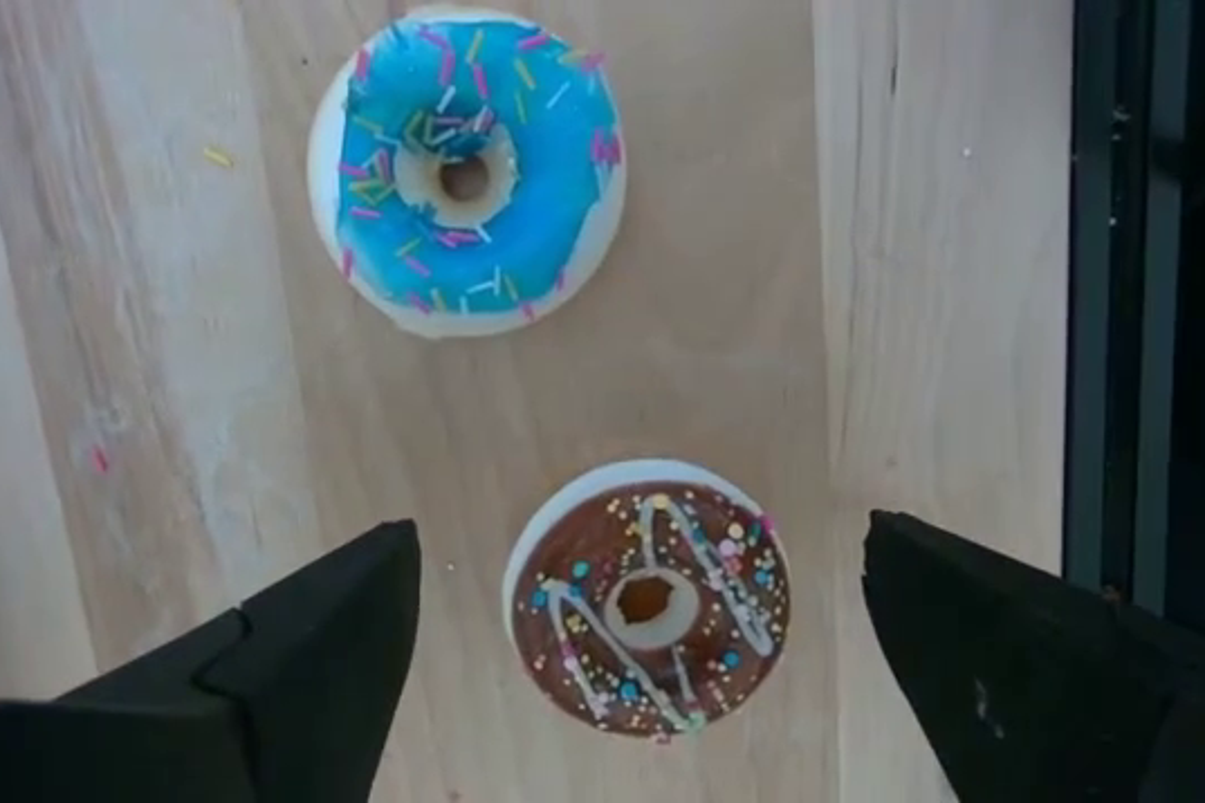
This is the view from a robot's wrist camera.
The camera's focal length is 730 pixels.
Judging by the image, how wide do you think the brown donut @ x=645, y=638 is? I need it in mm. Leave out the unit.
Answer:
46
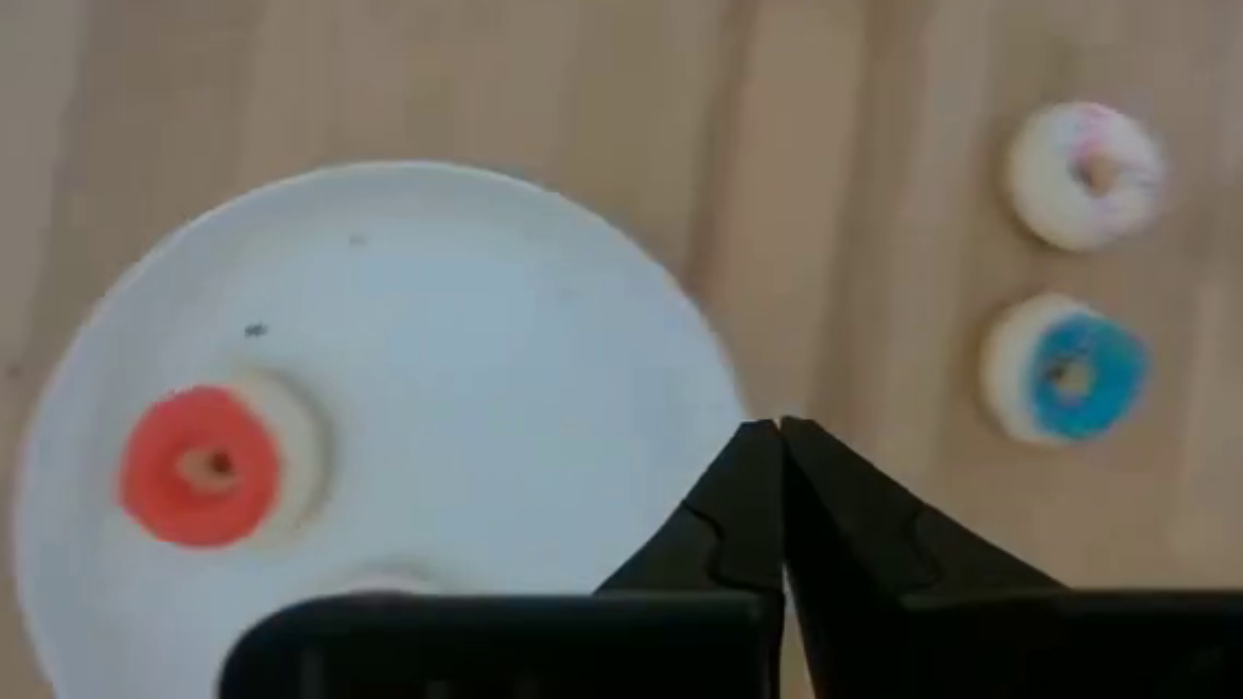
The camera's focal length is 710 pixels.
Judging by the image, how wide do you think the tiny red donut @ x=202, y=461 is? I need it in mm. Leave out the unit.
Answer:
40
